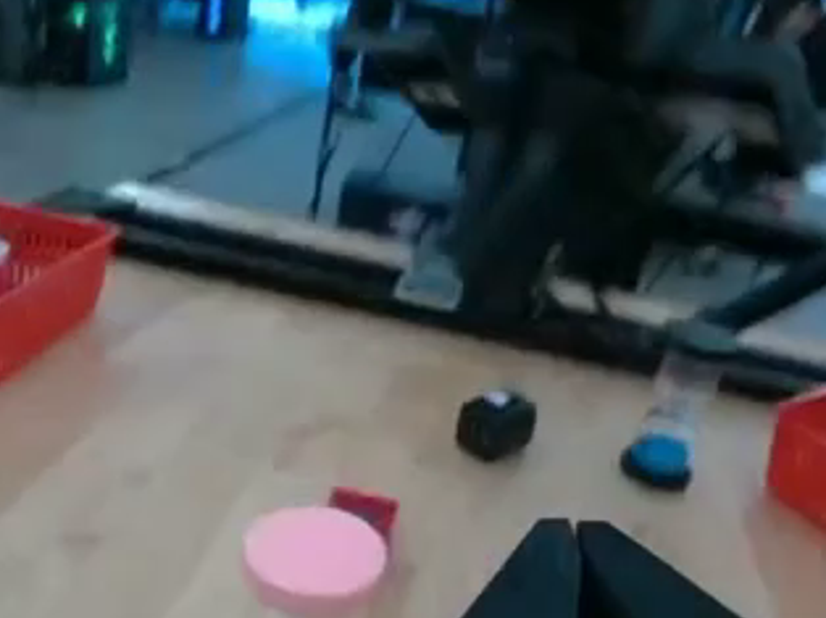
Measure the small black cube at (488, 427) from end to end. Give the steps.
True size ≈ 4.5 cm
Edges: (459, 427), (532, 427)
Size in the image = 532 - 459 = 73 px
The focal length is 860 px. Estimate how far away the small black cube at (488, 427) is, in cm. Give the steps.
Distance = focal length * true size / size in the image = 860 * 4.5 / 73 = 53.0 cm
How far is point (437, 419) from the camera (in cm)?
54.9
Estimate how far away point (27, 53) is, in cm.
430.9
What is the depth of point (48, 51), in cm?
438.0
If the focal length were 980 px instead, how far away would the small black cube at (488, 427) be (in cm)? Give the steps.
Distance = focal length * true size / size in the image = 980 * 4.5 / 73 = 60.4 cm
